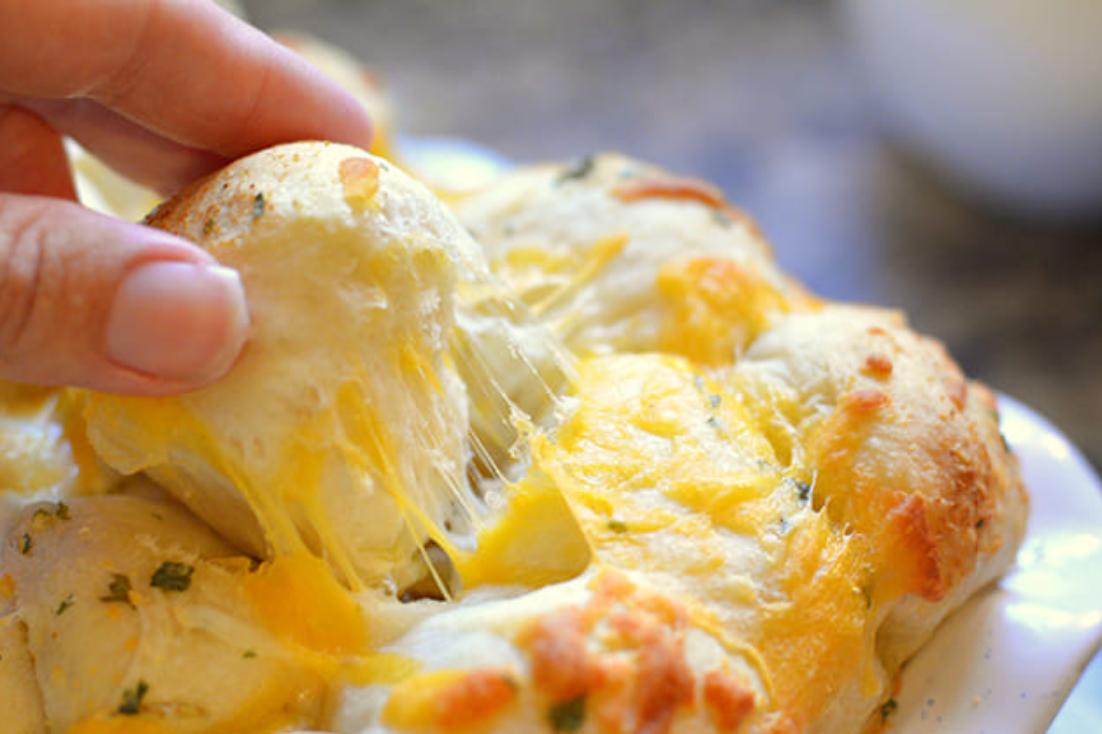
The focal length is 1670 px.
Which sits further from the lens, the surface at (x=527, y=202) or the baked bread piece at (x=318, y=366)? Probably the surface at (x=527, y=202).
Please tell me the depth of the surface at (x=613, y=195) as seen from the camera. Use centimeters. 25.2 centimeters or so.
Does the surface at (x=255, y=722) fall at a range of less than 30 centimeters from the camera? Yes
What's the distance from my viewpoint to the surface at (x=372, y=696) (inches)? 7.4 inches or so.
